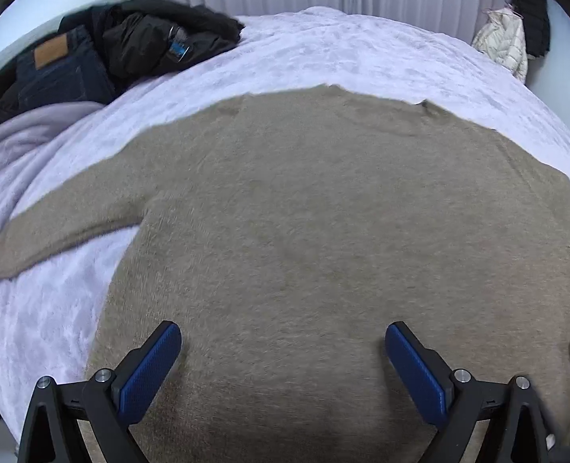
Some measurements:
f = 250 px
Input: what is distance of the tan knit sweater at 320,219 to the camera
Measure in m. Use a full sentence.
Output: In this image, the depth of the tan knit sweater at 320,219 is roughly 0.154 m.
Input: Now determine: the point at 148,303 or the point at 365,159, which is farther from the camera? Use a full sentence.
Output: Seen from the camera, of the point at 148,303 and the point at 365,159 the further one is the point at 365,159.
Input: What's the depth of the point at 205,297 in this frame, in m? Use a full sentence.
Output: In this image, the depth of the point at 205,297 is roughly 0.131 m.
Input: Compare the point at 184,269 with the point at 289,409: which one is closer to the camera? Use a full sentence.
Output: The nearer to the camera, of the point at 184,269 and the point at 289,409, is the point at 289,409.
Input: Give me the range from the camera to the point at 475,368. Measure in m. Use a full sentence.
Output: Along the camera's viewing axis, the point at 475,368 is 0.089 m out.
